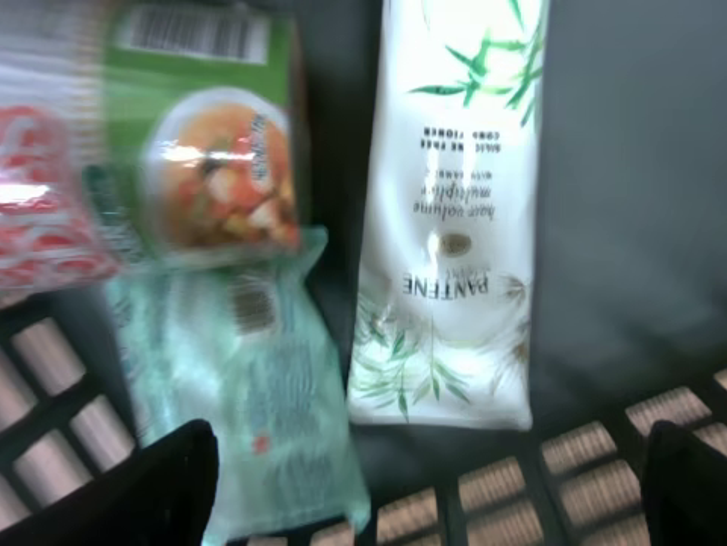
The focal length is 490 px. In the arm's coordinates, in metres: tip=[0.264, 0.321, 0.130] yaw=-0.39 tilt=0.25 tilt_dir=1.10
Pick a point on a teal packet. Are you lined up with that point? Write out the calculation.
Teal packet: pixel (230, 361)
Going straight down, the gripper lands at: (415, 303)
Error right in the image ≈ -0.065 m
Error up in the image ≈ -0.014 m
Image right, in the arm's axes = (cos(yaw), sin(yaw)) = (cos(-0.39), sin(-0.39)) = (0.925, -0.380)
Image up, in the arm's axes = (-sin(yaw), cos(yaw)) = (0.380, 0.925)
Move = error right × image right + error up × image up = -0.065 × (0.925, -0.380) + (-0.014) × (0.380, 0.925) = (-0.065, 0.012) m
Goal = tip + move = (0.264, 0.321) + (-0.065, 0.012) = (0.199, 0.333) m
Distance to move = √((-0.065)² + 0.012²) = 0.066 m
Lined up (within 0.02 m)? 0.066 ≥ 0.02, so no
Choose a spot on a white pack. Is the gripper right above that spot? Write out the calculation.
White pack: pixel (439, 366)
Going straight down, the gripper lands at: (415, 303)
Error right in the image ≈ 0.010 m
Error up in the image ≈ -0.021 m
Image right, in the arm's axes = (cos(yaw), sin(yaw)) = (cos(-0.39), sin(-0.39)) = (0.925, -0.380)
Image up, in the arm's axes = (-sin(yaw), cos(yaw)) = (0.380, 0.925)
Move = error right × image right + error up × image up = 0.010 × (0.925, -0.380) + (-0.021) × (0.380, 0.925) = (0.001, -0.023) m
Goal = tip + move = (0.264, 0.321) + (0.001, -0.023) = (0.265, 0.298) m
Distance to move = √(0.001² + (-0.023)²) = 0.023 m
Lined up (within 0.02 m)? 0.023 ≥ 0.02, so no
